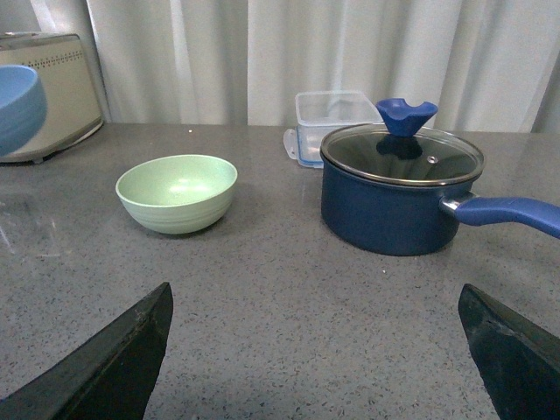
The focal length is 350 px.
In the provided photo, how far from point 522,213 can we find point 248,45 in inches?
22.22

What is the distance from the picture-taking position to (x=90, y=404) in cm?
6.4

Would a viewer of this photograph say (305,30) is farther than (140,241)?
Yes

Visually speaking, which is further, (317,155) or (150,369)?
(317,155)

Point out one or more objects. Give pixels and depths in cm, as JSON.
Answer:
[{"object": "cream toaster", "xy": [52, 87], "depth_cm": 57.7}]

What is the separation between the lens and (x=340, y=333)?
0.888ft

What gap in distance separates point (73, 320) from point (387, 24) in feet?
2.170

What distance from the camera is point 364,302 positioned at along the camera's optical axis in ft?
0.982

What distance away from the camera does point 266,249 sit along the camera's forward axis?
1.194ft

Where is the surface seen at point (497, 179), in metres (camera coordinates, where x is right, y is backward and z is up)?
(0.326, -0.519, 0.052)

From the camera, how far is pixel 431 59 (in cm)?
63.7

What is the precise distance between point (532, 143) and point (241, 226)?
597 mm

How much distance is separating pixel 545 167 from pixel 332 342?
517 mm

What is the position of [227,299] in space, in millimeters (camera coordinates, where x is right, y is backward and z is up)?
(-46, -303, -74)

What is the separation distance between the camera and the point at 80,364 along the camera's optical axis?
6.7 cm

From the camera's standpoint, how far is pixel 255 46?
0.654 metres

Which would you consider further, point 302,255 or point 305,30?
point 305,30

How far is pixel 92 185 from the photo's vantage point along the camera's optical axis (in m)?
0.502
